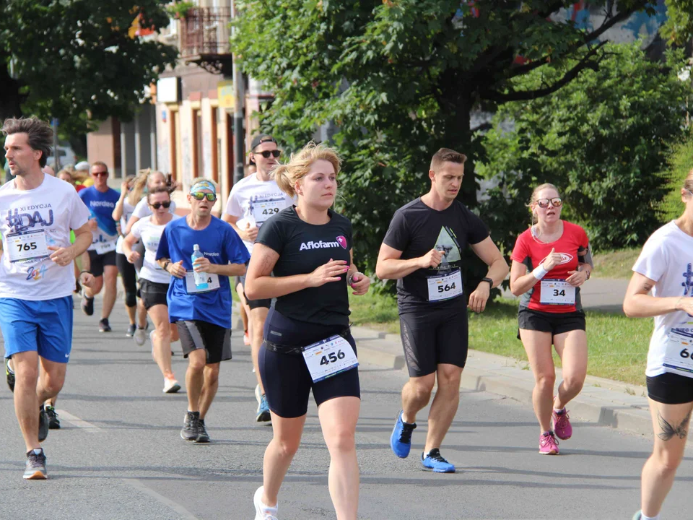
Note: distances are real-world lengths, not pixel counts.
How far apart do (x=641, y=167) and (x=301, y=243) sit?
30561 mm

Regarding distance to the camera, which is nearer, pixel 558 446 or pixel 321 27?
pixel 558 446

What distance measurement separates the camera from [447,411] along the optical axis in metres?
13.3

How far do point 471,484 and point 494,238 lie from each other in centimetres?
1436

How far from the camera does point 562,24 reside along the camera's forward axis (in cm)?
2439

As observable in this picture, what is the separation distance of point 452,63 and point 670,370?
1504 centimetres

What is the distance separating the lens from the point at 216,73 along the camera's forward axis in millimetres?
68444

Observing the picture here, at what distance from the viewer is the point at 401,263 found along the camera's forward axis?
1292 centimetres

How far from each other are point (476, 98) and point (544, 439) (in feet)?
44.2

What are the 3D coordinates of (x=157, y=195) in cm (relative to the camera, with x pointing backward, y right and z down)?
(-1961, -169, -58)

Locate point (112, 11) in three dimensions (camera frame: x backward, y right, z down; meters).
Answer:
(-42.98, -4.59, -4.87)

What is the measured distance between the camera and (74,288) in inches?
551

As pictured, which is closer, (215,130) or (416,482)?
(416,482)

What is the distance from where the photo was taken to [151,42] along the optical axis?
46.4 m

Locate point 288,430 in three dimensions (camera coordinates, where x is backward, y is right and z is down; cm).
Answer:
(-1006, -27, 78)

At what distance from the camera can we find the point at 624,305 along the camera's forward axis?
32.7 feet

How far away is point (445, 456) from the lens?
14.4m

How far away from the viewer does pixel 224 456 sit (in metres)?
14.3

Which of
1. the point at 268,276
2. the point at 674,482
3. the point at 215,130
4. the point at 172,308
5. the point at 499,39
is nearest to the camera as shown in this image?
the point at 268,276

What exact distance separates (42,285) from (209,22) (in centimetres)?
5393

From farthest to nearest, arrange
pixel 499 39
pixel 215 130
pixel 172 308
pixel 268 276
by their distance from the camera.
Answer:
pixel 215 130 → pixel 499 39 → pixel 172 308 → pixel 268 276

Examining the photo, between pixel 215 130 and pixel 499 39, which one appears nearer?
pixel 499 39

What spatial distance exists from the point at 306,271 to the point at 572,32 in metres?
14.4
